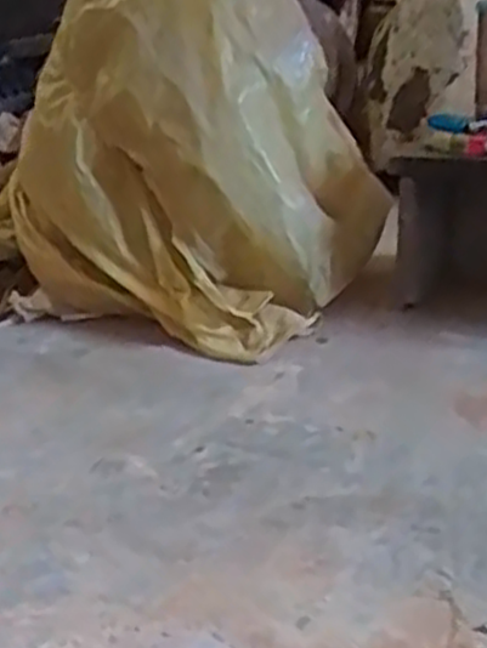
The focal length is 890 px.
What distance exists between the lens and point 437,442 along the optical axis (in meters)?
0.656

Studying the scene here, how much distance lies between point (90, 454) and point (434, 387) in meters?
0.286

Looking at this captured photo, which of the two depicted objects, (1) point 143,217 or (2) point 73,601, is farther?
(1) point 143,217

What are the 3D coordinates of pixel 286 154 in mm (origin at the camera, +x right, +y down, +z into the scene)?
(40, -163, 891)

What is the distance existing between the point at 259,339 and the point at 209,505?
0.294 metres

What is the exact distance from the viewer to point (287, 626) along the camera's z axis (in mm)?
473

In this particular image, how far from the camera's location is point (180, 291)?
2.959 feet

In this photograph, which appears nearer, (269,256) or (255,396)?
(255,396)

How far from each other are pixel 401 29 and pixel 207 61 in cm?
58.9

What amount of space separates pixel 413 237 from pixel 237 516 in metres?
0.441

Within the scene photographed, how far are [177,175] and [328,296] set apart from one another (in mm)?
196

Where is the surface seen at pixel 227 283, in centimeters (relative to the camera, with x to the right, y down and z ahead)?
(-1.6, -4.1, 91.1)

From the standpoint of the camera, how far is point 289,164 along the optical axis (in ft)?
2.948

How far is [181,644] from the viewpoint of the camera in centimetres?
46.1

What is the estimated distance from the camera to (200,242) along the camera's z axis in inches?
34.71

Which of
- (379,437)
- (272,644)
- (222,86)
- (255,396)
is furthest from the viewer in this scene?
(222,86)

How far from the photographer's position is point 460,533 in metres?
0.549

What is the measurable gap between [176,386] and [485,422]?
258mm

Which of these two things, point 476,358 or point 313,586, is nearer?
point 313,586

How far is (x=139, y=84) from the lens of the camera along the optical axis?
0.888 metres

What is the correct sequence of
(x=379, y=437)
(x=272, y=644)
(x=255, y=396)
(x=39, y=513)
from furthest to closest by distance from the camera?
1. (x=255, y=396)
2. (x=379, y=437)
3. (x=39, y=513)
4. (x=272, y=644)

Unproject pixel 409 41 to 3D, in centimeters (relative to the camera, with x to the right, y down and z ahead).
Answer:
(24.1, -41.0, 137.1)

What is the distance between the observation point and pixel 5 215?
3.346ft
